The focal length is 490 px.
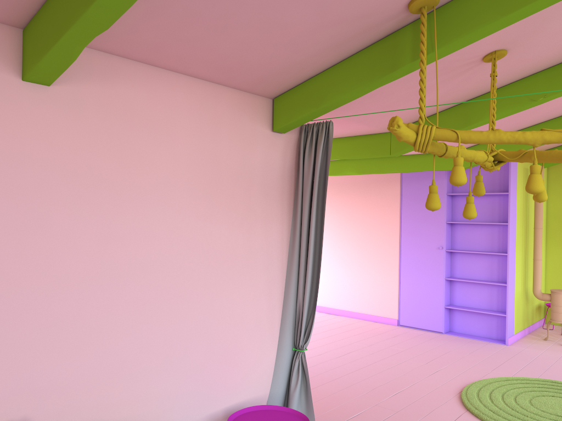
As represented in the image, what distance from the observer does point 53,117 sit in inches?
109

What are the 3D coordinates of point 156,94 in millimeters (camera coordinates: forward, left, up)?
(3287, 843, 822)

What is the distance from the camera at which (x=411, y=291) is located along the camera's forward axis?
847 cm

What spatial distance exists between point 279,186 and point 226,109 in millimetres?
842

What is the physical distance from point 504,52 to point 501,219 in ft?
14.2

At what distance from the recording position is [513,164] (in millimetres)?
7523

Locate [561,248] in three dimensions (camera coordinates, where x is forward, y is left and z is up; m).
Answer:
(8.92, -5.14, -0.60)

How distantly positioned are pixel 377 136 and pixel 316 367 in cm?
299

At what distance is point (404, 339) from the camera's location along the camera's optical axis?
7.72 metres

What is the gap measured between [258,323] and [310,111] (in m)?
1.80

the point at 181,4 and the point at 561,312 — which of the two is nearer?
the point at 181,4

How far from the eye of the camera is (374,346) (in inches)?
287

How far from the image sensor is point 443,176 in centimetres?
812

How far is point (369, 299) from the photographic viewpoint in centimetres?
907

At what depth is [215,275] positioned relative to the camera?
12.2 ft

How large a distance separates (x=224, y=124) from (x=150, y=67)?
720mm

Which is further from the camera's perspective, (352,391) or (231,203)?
(352,391)

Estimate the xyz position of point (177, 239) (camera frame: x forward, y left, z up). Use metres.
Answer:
(3.44, 0.73, -0.16)

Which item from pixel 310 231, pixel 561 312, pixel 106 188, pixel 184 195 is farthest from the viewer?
pixel 561 312

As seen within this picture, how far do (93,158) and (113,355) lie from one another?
124 centimetres

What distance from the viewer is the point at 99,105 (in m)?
2.98

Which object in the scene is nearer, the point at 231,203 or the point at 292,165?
the point at 231,203

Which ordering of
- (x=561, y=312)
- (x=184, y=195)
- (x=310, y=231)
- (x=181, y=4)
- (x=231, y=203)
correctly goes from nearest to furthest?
(x=181, y=4), (x=184, y=195), (x=231, y=203), (x=310, y=231), (x=561, y=312)
